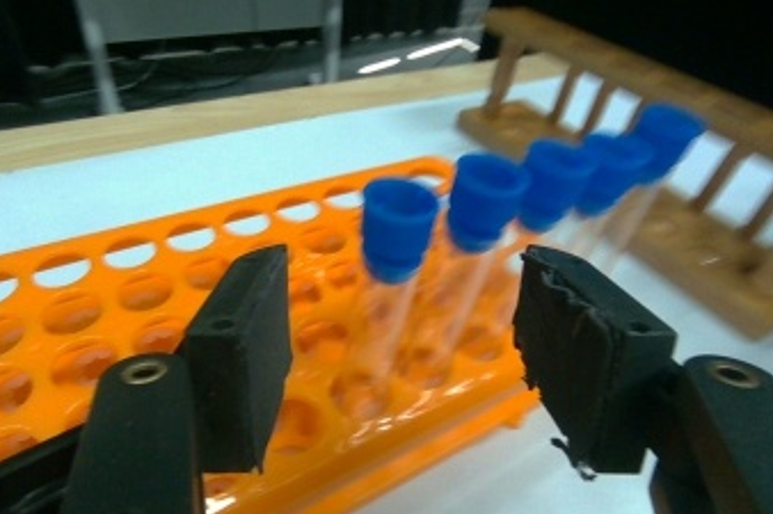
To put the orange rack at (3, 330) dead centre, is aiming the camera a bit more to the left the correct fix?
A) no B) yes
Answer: B)
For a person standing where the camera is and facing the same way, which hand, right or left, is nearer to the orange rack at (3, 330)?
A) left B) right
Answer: A)
